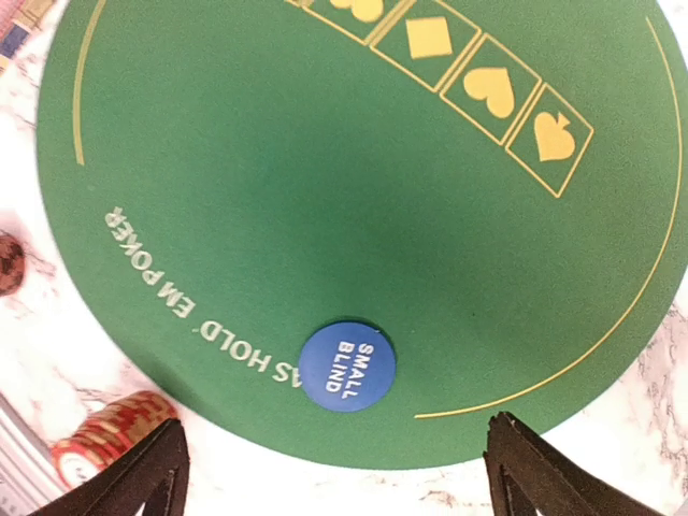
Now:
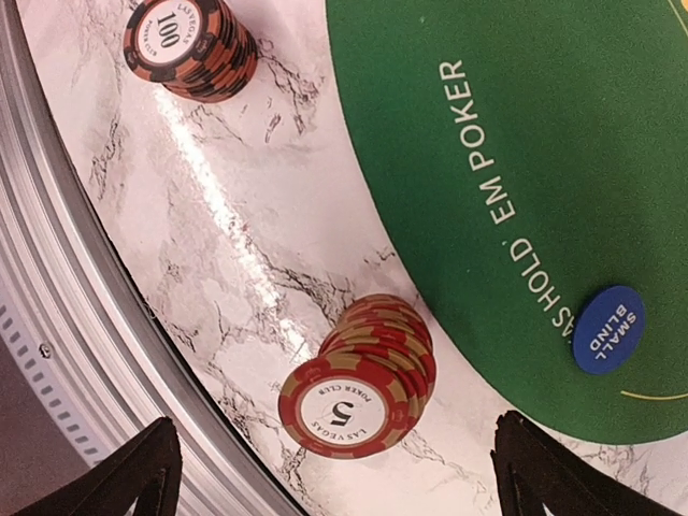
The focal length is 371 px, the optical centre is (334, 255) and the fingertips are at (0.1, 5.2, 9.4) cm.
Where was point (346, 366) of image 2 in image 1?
[66, 445]
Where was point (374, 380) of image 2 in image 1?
[80, 452]
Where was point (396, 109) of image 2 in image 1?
[91, 263]
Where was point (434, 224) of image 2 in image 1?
[142, 333]
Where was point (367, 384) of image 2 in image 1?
[80, 455]
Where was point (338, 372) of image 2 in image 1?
[65, 450]
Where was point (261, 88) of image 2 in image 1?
[31, 276]
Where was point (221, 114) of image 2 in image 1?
[20, 299]
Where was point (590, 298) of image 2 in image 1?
[301, 347]
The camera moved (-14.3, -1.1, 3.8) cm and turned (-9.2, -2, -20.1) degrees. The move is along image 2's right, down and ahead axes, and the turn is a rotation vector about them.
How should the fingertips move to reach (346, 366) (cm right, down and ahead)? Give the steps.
In image 1: (66, 445)
Lens distortion: too large to triangulate
Estimated depth ≈ 10.1 cm
Right of the camera = (x - centre x) · depth / focal length = (346 - 334) · 10.1 / 371 = 0.3 cm
Down from the camera = (y - centre y) · depth / focal length = (366 - 255) · 10.1 / 371 = 3.0 cm
From the fingertips = (right, down, depth) - fingertips = (0.3, 3.0, 10.1) - (0.1, 5.2, 9.4) = (0.2, -2.2, 0.7) cm
Would the fingertips close on that exact spot? no
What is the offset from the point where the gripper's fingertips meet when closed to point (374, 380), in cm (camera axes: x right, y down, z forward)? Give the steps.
In image 1: (80, 452)
Lens distortion: too large to triangulate
Estimated depth ≈ 10.0 cm
Right of the camera = (x - centre x) · depth / focal length = (374 - 334) · 10.0 / 371 = 1.1 cm
Down from the camera = (y - centre y) · depth / focal length = (380 - 255) · 10.0 / 371 = 3.4 cm
From the fingertips = (right, down, depth) - fingertips = (1.1, 3.4, 10.0) - (0.1, 5.2, 9.4) = (1.0, -1.8, 0.6) cm
Would the fingertips close on that exact spot? maybe
